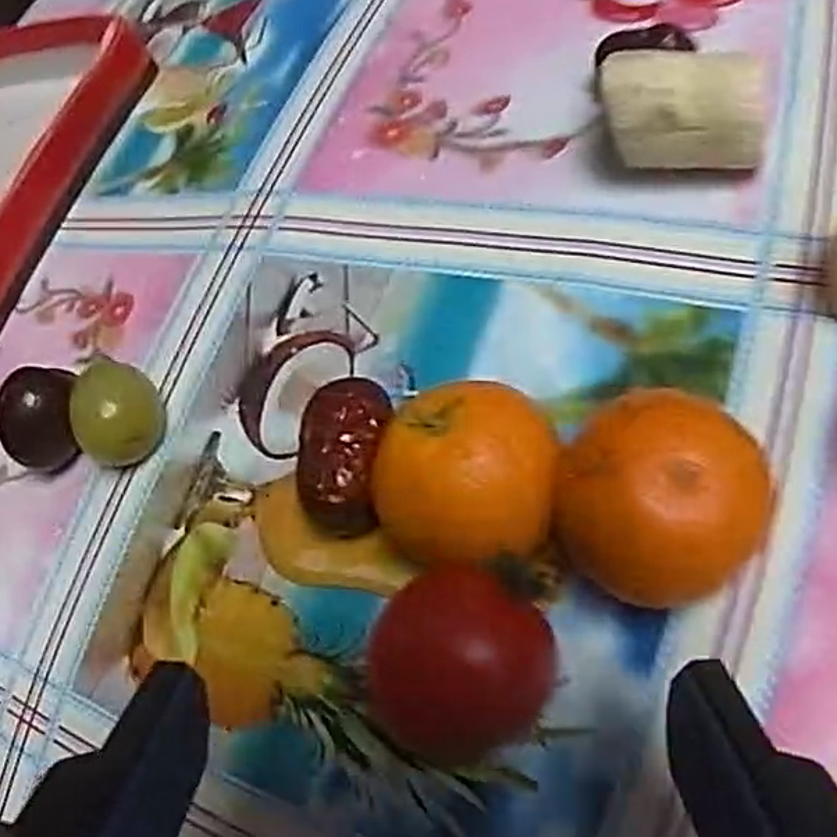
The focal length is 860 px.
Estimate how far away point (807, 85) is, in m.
0.185
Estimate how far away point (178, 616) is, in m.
0.186
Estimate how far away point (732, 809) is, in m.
0.089
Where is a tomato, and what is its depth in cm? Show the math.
Position in the image: (460, 659)
Edge pixels: (381, 614), (535, 721)
Apparent size = √((535 - 381)² + (721 - 614)²) = 188 px
True size ≈ 3.1 cm
Distance from the camera = focal length × true size / apparent size = 860 × 3.1 / 188 = 14.2 cm
